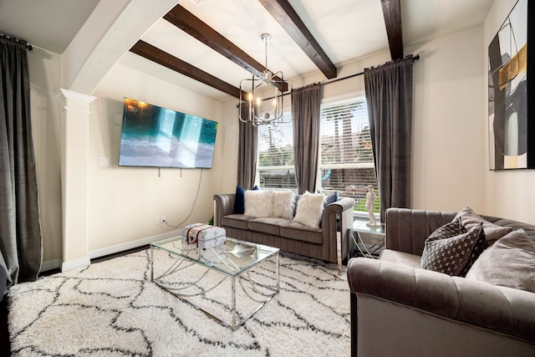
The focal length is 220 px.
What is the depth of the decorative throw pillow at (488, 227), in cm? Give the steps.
Endpoints: (460, 210), (501, 237)
True span: about 27.8 cm
Apparent span = sqrt((501 - 460)^2 + (237 - 210)^2) = 49 px
Depth = focal length * true span / apparent span = 220 * 27.8 / 49 = 124.8 cm
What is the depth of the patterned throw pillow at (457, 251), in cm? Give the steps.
Endpoints: (423, 248), (485, 247)
True span: about 32.0 cm
Apparent span = sqrt((485 - 423)^2 + (248 - 247)^2) = 62 px
Depth = focal length * true span / apparent span = 220 * 32.0 / 62 = 113.5 cm
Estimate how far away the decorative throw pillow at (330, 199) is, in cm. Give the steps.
Endpoints: (324, 203), (338, 196)
True span: about 20.1 cm
Apparent span = sqrt((338 - 324)^2 + (203 - 196)^2) = 16 px
Depth = focal length * true span / apparent span = 220 * 20.1 / 16 = 276.4 cm
